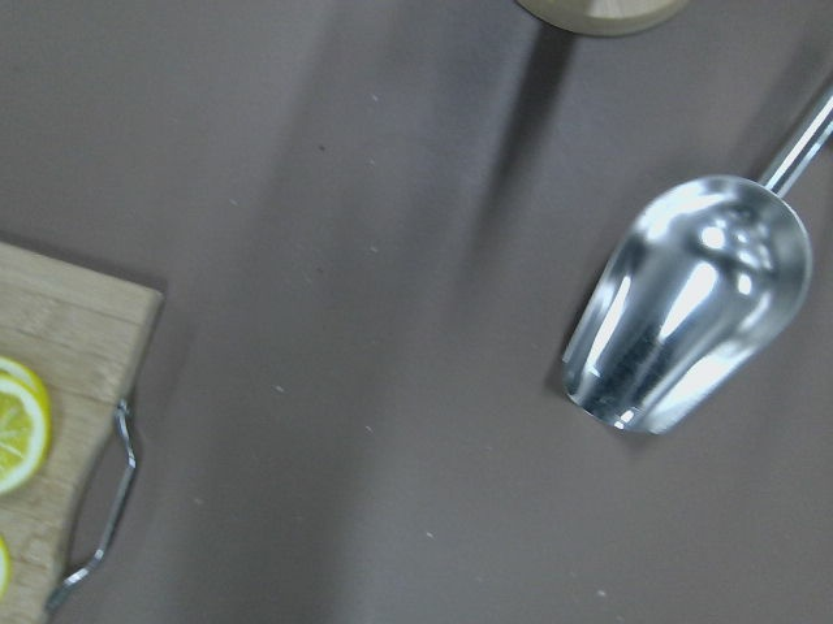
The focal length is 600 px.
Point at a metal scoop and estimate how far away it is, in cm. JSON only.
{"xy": [707, 278], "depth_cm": 32.7}
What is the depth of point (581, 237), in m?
0.35
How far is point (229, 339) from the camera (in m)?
0.34
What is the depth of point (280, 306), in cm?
34.2
